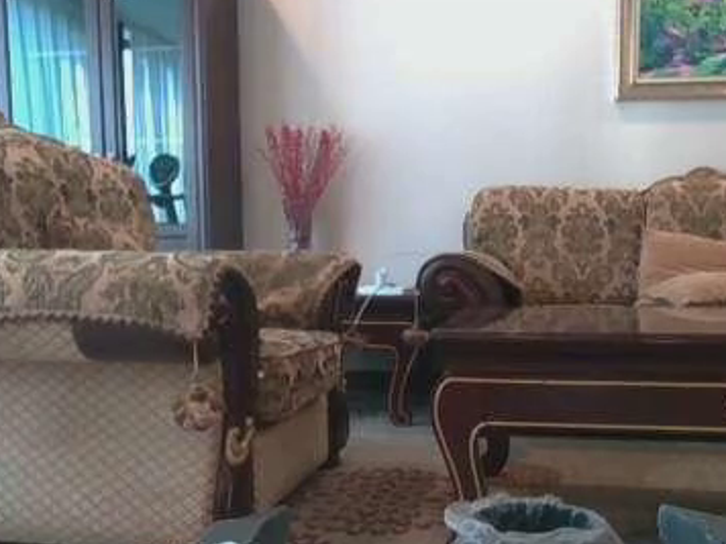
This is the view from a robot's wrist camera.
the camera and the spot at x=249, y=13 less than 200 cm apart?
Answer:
Nope
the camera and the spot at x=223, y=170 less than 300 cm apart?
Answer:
Nope
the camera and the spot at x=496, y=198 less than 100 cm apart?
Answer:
Nope
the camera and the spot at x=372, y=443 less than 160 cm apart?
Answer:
Nope
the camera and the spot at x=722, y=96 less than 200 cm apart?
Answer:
Nope
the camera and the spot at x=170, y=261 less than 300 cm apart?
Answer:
Yep
